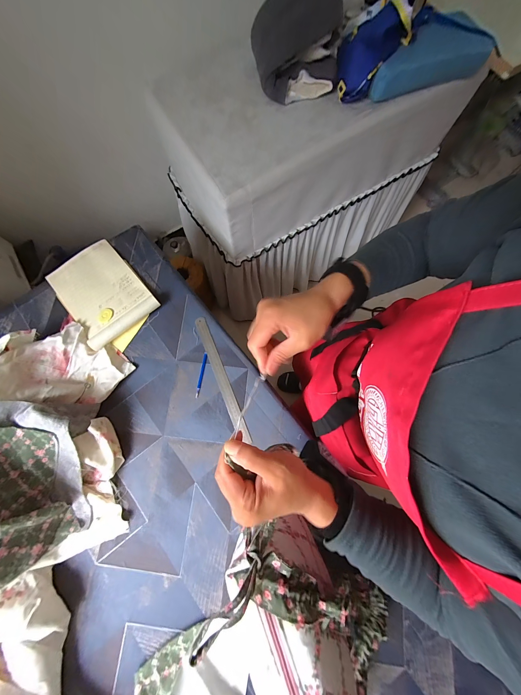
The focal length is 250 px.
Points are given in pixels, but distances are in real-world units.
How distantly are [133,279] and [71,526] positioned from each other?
1.840 feet

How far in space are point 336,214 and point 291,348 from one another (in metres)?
0.940

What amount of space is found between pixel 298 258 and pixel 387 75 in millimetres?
608

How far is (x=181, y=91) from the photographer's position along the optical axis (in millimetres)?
752

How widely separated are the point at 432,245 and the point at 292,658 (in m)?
0.511

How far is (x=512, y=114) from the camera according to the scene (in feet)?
5.190

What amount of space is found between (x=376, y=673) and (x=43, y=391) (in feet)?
2.822

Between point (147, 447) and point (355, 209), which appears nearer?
point (147, 447)

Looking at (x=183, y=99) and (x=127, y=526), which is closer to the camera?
(x=127, y=526)

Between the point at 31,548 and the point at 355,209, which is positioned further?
the point at 355,209

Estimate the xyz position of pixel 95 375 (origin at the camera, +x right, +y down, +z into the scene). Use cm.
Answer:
(-39.0, 6.5, 58.4)

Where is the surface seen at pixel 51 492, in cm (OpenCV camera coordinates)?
(-42.0, 28.9, 49.6)

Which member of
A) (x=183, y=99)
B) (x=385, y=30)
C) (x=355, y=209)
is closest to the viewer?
(x=385, y=30)

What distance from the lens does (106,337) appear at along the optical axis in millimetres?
592

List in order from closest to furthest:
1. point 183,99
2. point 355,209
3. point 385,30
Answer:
point 385,30
point 183,99
point 355,209

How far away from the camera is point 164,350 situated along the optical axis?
24.18 inches

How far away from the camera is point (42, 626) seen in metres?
0.437

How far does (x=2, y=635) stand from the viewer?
424 millimetres

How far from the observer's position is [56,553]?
48.6cm

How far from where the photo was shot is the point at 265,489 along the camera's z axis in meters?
0.234

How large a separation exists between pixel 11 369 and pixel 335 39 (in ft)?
4.161

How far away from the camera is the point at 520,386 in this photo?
16.5 centimetres

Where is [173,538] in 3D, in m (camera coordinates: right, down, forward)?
(-0.182, 0.399, 0.518)
